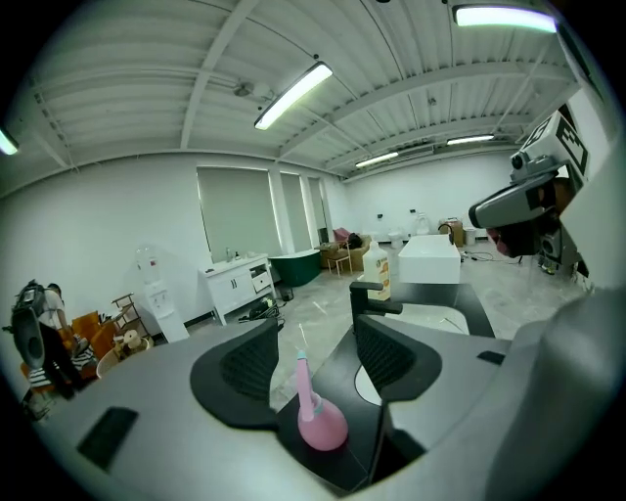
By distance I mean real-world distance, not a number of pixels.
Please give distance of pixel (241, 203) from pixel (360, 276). Looks like 2.61 m.
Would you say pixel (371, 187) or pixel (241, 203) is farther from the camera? That's pixel (371, 187).
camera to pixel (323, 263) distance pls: 3.31 m from the camera.
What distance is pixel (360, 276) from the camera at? Around 2.65 m.
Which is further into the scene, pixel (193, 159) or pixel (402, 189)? Pixel (402, 189) sits farther back.
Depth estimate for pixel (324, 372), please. 0.32 m.
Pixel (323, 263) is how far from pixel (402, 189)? Around 3.46 m, point to point.
